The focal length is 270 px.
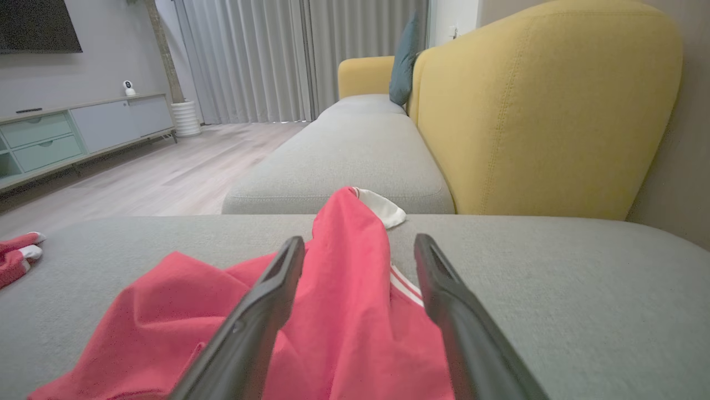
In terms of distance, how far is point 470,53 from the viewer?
0.61m

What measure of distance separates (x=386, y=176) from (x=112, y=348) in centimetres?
56.0

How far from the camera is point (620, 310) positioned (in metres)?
0.24

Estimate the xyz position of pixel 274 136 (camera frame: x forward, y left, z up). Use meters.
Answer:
(2.871, 0.846, 0.902)

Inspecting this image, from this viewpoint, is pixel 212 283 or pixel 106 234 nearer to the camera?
pixel 212 283

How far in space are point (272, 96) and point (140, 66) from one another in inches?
56.47

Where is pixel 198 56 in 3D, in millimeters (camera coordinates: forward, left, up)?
(3480, 2043, 2158)

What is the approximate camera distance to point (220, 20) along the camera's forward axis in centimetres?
326.8

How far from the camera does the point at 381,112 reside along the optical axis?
1509 mm

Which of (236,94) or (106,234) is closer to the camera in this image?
(106,234)

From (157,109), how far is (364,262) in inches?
128.14

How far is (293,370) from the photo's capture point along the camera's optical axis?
16.7 cm

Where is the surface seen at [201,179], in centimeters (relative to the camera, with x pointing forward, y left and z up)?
(180.2, 101.9, 28.9)

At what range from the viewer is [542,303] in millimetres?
251

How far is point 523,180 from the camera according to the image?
1.623 ft

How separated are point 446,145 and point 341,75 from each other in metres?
2.29

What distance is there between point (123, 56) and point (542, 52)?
362.3cm

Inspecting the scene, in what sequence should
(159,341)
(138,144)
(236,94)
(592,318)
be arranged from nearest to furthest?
1. (159,341)
2. (592,318)
3. (138,144)
4. (236,94)

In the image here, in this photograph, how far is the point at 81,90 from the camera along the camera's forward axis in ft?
7.19

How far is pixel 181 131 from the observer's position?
10.167ft

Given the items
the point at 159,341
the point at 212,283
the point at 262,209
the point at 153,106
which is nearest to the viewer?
the point at 159,341

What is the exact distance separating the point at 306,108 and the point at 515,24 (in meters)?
3.52

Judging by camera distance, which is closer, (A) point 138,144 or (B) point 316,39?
(A) point 138,144
